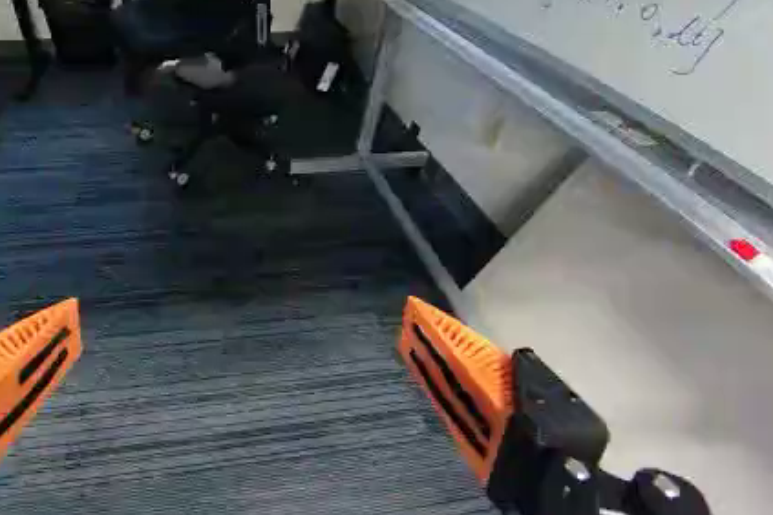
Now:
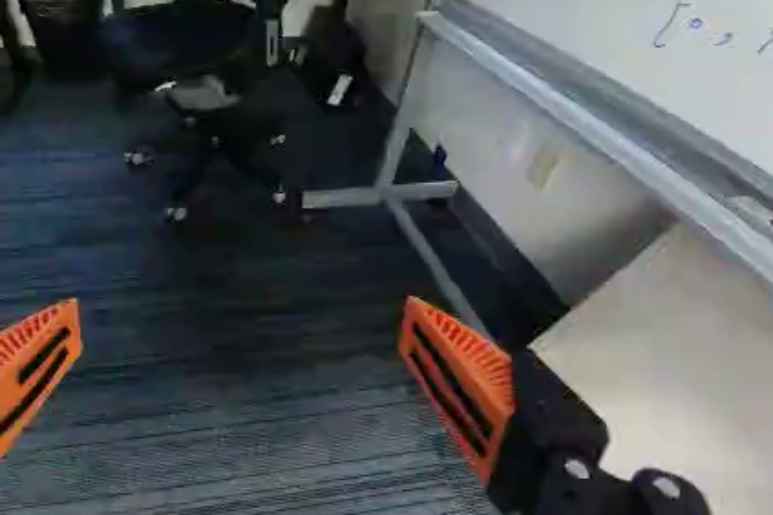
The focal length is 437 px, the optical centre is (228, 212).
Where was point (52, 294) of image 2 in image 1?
[69, 243]
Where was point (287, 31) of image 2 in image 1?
[280, 21]
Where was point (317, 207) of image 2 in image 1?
[303, 172]
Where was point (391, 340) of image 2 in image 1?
[364, 277]
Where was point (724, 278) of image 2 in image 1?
[614, 191]
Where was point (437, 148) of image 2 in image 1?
[412, 124]
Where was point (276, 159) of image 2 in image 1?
[269, 135]
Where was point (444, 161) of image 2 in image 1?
[418, 135]
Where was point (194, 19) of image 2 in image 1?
[195, 4]
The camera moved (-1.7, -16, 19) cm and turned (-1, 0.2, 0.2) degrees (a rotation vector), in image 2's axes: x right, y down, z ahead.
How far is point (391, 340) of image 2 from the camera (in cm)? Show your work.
Match in image 1: (364, 277)
Lens distortion: small
Corrected for the turn = (364, 277) rotated by (1, -0.2, -0.2) degrees = (362, 269)
Disparity in y = 269 - 340 = -71 px
Pixels from centre = 269 - 212 = 57 px
Depth = (focal length * move down - pixels from centre * move ahead) / disparity = (437 * (-16) - 57 * 19) / (-71) = (-6992 - 1083) / (-71) = -8075 / (-71) = 113.7 cm
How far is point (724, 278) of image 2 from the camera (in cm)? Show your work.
Match in image 1: (614, 191)
Lens distortion: too large to triangulate
Depth ≈ 65.8 cm
